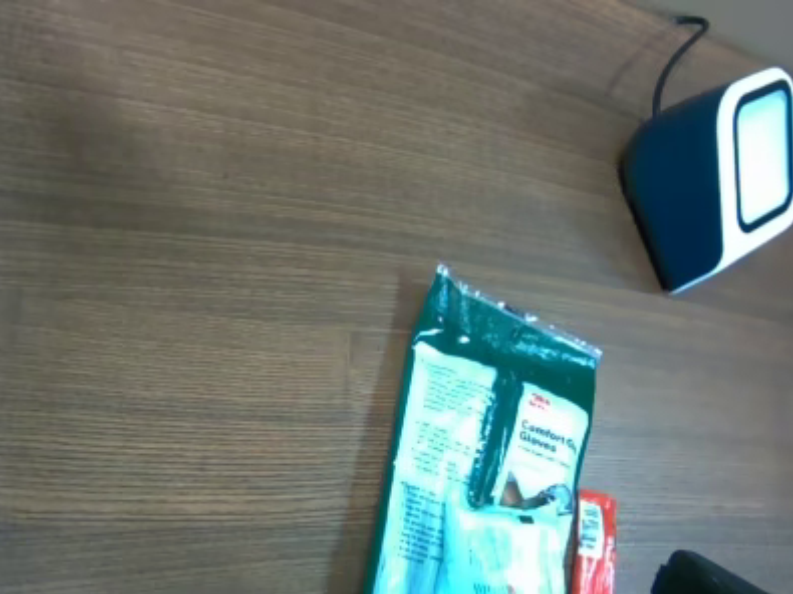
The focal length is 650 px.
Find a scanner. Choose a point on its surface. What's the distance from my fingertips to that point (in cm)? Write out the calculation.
Where the fingertips would meet: at (312, 593), depth ~ 9.5 cm
Scanner: at (717, 179), depth ~ 39.4 cm
Forward = object depth - fingertip depth = 39.4 - 9.5 = 29.9 cm
Right of the fingertips ~ 24.4 cm
Down from the fingertips ~ -14.6 cm
Distance = sqrt(forward**2 + right**2 + down**2) = sqrt(29.9**2 + 24.4**2 + (-14.6)**2) = 41.3 cm
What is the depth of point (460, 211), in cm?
39.6
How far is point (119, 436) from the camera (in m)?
0.30
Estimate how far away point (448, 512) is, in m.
0.34
